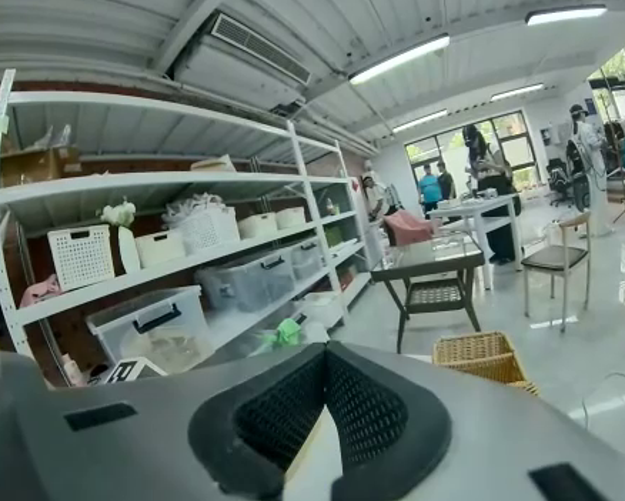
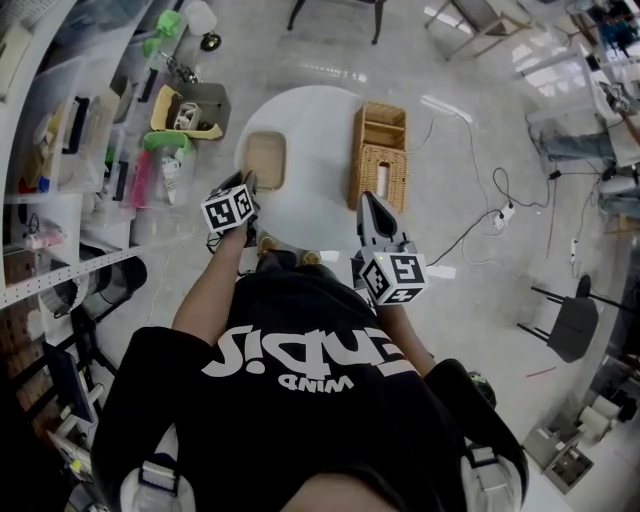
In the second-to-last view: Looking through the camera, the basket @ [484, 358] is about 0.25 meters away.
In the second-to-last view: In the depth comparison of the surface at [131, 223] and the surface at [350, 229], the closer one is the surface at [131, 223].
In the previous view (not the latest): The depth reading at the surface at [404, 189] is 4.96 meters.
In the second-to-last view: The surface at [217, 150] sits 1.69 meters from the camera.
